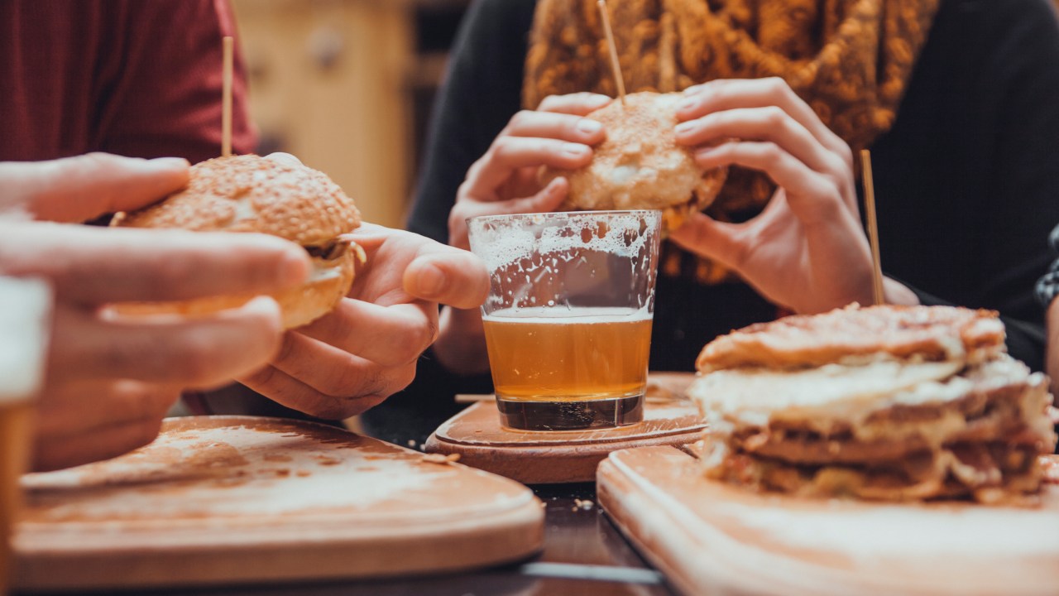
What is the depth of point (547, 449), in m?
0.604
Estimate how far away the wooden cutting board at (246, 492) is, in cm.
49.5
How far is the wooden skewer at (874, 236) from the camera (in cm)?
62.9
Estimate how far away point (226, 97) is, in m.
0.620
